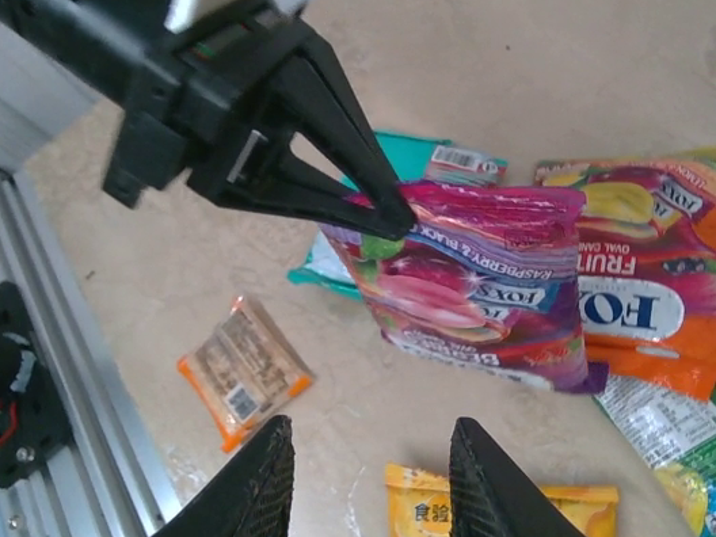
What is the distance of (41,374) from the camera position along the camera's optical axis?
47.8 cm

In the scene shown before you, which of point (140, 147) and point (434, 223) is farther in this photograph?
point (434, 223)

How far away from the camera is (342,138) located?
19.0cm

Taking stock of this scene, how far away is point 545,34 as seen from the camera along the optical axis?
465 mm

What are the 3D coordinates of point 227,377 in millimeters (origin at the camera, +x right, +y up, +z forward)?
(-98, -82, 403)

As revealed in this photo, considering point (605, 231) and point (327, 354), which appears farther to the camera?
point (327, 354)

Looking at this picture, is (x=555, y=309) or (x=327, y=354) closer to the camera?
(x=555, y=309)

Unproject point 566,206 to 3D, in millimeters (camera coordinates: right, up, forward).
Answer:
(71, 21, 180)

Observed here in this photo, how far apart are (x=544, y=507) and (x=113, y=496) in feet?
1.42

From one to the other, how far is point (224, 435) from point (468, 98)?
0.34 m

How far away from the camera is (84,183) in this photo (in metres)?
0.57

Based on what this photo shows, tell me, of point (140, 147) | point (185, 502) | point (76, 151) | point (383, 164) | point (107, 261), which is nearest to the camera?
point (140, 147)

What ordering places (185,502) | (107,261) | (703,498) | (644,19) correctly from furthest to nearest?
(107,261) > (644,19) > (185,502) > (703,498)

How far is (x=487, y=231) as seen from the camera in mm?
194

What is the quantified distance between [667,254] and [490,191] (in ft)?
0.60

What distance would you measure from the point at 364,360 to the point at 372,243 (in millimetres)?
183

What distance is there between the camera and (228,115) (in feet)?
0.52

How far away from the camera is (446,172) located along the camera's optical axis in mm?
405

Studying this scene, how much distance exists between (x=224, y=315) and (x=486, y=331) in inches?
10.74

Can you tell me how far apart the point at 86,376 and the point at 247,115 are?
383mm

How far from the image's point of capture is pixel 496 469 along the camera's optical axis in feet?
0.25

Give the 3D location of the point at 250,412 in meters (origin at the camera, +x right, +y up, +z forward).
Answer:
(-0.078, -0.104, 0.388)

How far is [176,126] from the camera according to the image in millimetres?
166
